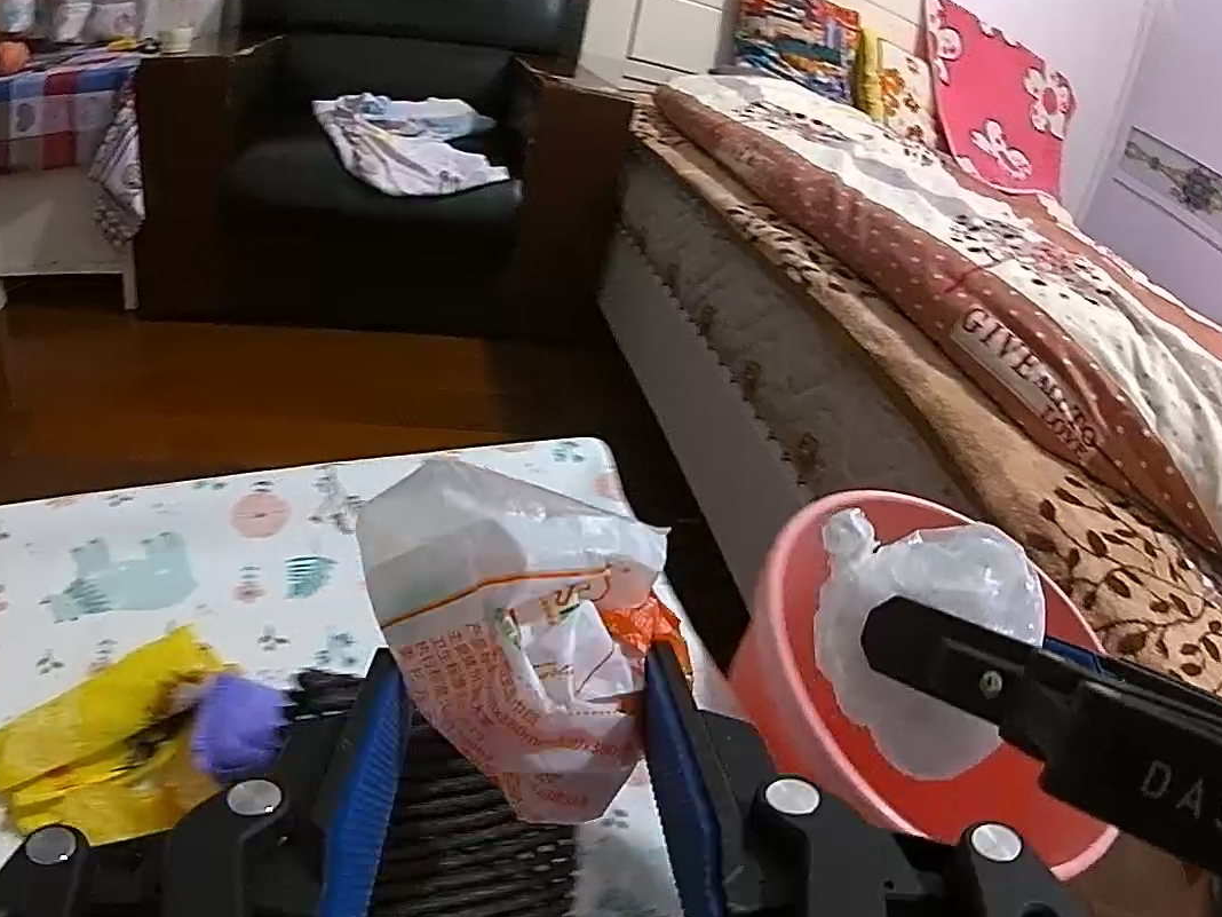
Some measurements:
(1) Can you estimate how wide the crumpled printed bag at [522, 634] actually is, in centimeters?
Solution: 4.4
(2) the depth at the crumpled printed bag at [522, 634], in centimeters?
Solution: 10.8
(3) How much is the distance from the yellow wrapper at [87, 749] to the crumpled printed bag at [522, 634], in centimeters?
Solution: 16.5
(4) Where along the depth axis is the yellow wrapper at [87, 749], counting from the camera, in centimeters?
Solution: 17.9
